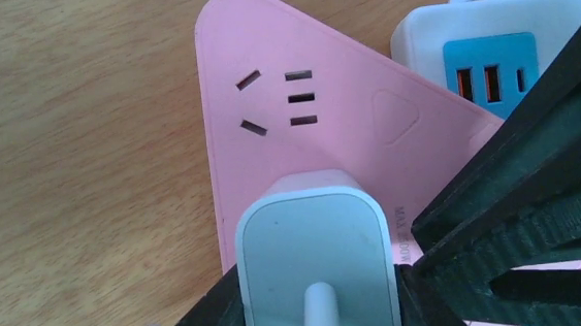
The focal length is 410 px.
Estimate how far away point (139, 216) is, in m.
0.140
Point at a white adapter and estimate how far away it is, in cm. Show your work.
Position in the image: (318, 284)
Edge pixels: (242, 297), (394, 276)
Apparent span = √((394 - 242)² + (297 - 276)²) = 153 px
Real span ≈ 2.8 cm
Distance = focal length × real span / apparent span = 410 × 2.8 / 153 = 7.5 cm
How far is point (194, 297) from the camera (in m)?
0.144
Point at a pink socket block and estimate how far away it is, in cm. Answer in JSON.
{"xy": [299, 98], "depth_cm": 11.2}
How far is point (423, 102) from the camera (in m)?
0.111
